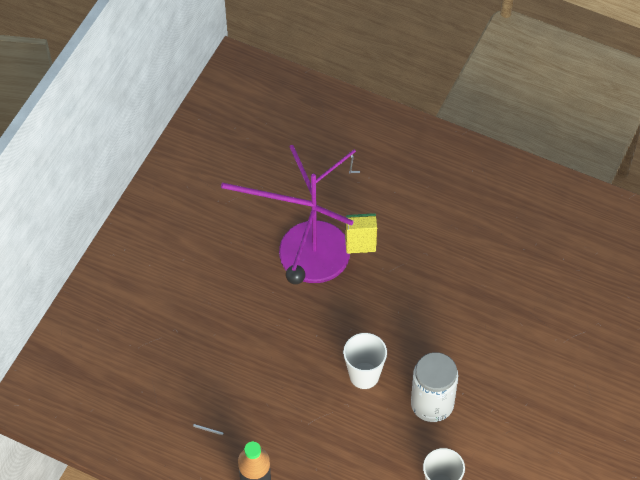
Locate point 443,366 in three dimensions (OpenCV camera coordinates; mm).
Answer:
(239, 245, 3203)

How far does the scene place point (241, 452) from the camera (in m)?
3.133

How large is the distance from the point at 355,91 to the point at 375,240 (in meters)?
0.485

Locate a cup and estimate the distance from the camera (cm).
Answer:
(365,359), 335.9 cm

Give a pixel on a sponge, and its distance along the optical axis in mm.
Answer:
[361,233], 3354 mm

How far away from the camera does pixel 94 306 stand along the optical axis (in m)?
3.445

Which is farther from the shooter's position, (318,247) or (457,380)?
(318,247)

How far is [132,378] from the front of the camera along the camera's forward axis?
335.8 centimetres

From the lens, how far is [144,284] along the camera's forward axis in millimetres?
3472

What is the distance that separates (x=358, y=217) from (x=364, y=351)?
27.2cm

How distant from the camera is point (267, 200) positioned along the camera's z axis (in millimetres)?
3579

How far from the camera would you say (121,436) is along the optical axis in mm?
3291

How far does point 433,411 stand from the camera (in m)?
3.255

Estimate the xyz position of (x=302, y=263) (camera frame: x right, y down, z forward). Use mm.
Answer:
(-37, 49, 3480)

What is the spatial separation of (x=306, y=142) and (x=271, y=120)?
0.324 ft

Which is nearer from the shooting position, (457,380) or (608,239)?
(457,380)

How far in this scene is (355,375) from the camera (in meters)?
3.284

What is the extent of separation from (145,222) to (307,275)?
0.376 m

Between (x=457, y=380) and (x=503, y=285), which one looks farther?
(x=503, y=285)
